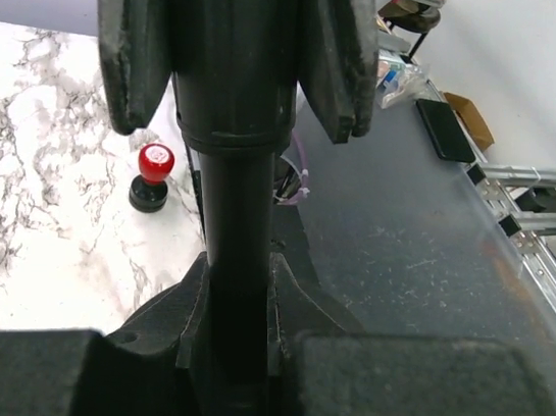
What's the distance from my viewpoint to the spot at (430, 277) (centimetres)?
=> 54.5 cm
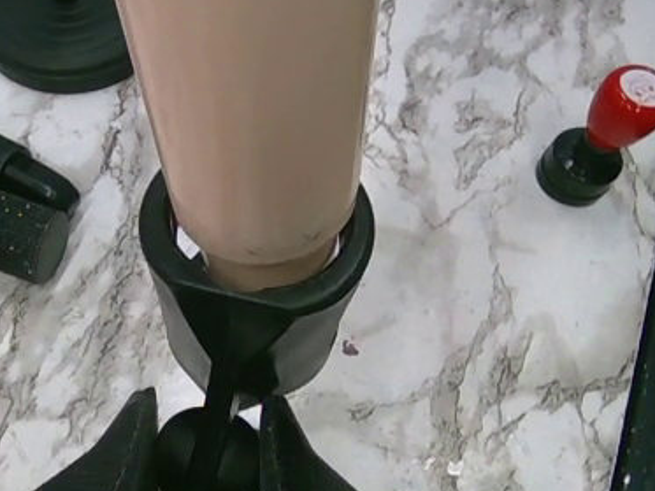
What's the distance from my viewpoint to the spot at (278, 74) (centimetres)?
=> 8.6 cm
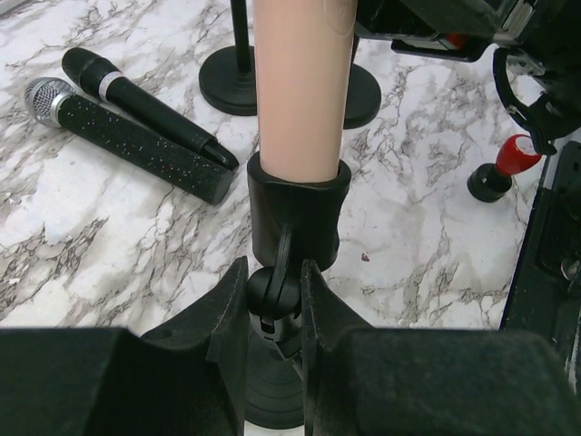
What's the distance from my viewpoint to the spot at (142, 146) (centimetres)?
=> 34.8 cm
